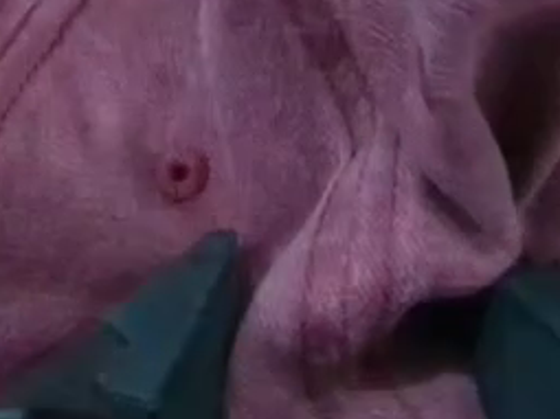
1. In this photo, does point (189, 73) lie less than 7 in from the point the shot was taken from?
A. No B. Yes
B. Yes
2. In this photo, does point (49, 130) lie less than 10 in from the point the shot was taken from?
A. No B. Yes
B. Yes
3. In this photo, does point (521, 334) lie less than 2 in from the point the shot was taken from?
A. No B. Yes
A. No
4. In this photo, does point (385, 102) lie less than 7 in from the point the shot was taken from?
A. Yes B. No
A. Yes
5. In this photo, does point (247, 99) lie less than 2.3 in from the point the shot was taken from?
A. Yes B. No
B. No
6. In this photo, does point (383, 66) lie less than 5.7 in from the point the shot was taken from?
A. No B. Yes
B. Yes
